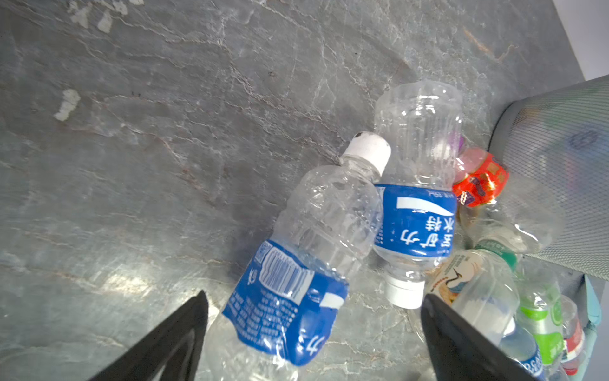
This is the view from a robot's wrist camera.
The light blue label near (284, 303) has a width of 0.058 m.
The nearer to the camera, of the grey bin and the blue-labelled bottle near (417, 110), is the blue-labelled bottle.
